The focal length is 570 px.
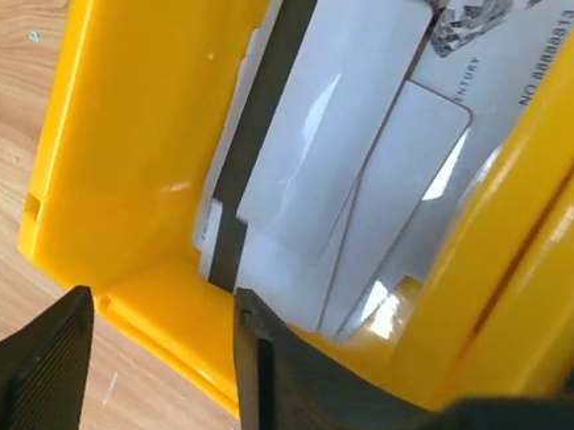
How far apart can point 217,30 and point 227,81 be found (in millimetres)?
20

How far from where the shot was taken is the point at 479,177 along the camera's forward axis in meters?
0.171

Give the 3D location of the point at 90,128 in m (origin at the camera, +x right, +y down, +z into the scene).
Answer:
(-0.058, -0.026, 0.161)

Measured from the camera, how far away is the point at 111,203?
0.610 feet

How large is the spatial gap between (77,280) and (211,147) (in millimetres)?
70

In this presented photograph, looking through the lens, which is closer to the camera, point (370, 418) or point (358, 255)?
point (370, 418)

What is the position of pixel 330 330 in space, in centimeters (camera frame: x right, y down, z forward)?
(1.4, 3.9, 19.8)

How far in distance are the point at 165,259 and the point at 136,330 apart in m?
0.037

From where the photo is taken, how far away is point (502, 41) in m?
0.165

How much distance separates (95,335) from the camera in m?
0.264

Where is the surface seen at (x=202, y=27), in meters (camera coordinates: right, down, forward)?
(-0.027, -0.060, 0.181)

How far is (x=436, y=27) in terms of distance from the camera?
6.78 inches

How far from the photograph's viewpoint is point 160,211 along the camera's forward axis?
21.1 centimetres

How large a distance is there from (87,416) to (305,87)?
0.197 meters

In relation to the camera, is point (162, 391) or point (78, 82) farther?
point (162, 391)

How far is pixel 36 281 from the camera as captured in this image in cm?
28.0

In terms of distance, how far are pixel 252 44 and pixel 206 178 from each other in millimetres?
52

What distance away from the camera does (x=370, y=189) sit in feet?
0.611

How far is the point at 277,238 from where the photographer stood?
0.203 m

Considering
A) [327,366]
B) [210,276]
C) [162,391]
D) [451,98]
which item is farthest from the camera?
[162,391]

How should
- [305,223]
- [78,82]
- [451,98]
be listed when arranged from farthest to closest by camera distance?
[305,223] → [451,98] → [78,82]

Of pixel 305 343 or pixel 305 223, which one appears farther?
pixel 305 223

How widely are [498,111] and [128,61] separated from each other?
10.4 cm
